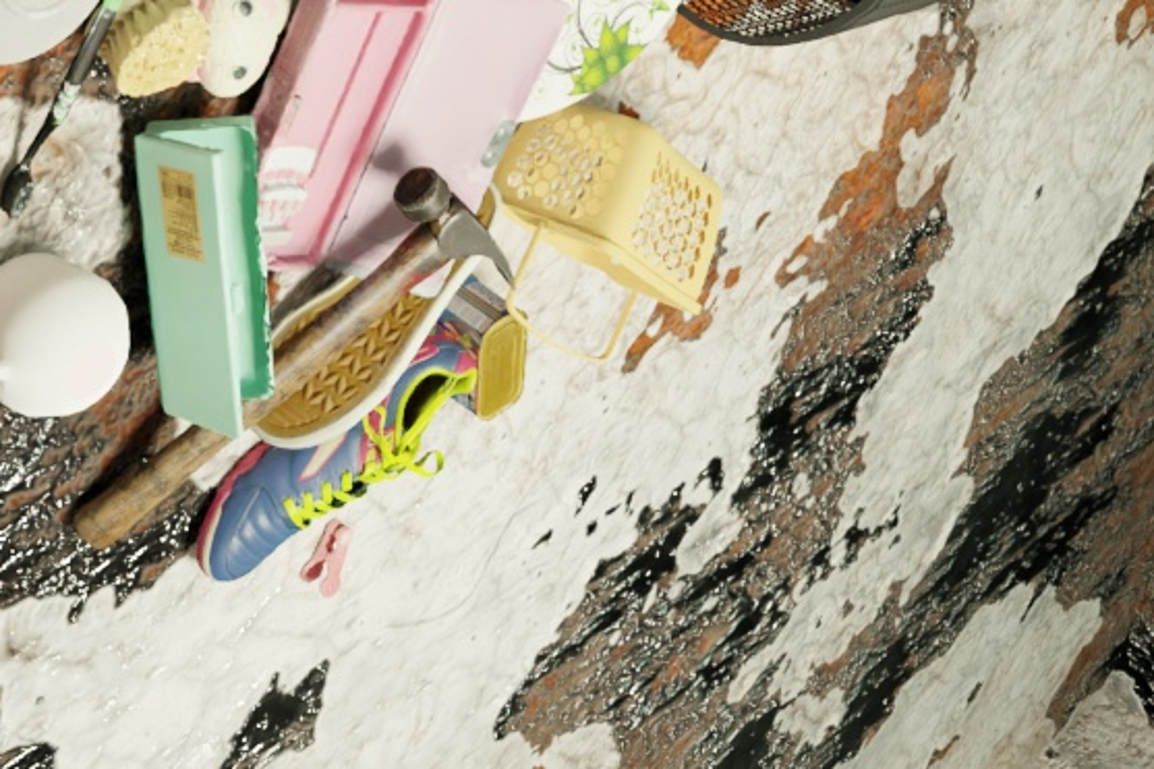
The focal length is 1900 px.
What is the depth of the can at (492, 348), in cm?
143.0
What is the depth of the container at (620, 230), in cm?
140.5
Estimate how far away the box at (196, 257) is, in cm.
112.7
